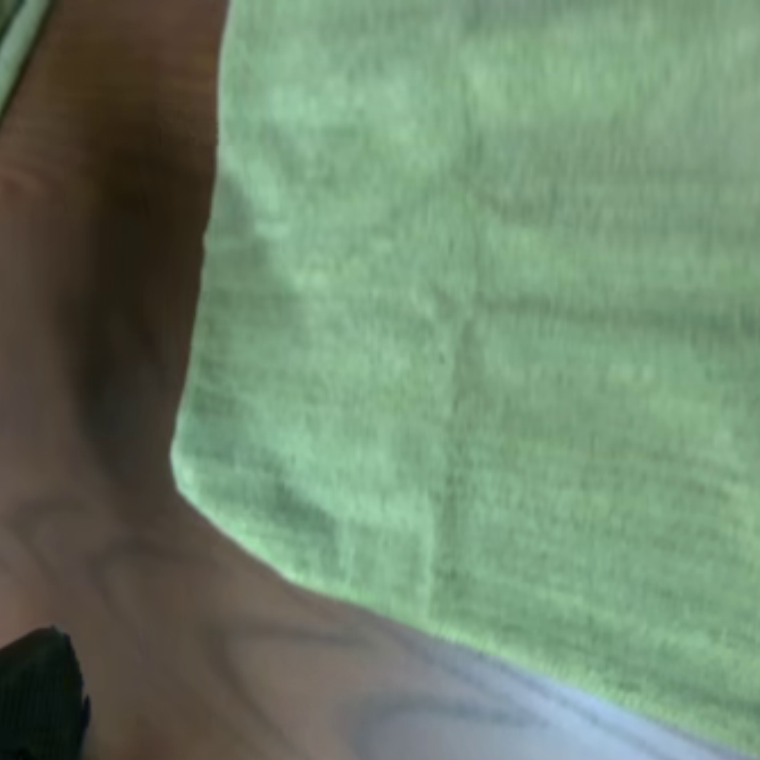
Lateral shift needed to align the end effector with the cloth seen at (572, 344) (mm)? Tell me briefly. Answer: My estimate is 52 millimeters right.
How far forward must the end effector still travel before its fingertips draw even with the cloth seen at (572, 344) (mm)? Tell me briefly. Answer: Roughly 173 millimeters.
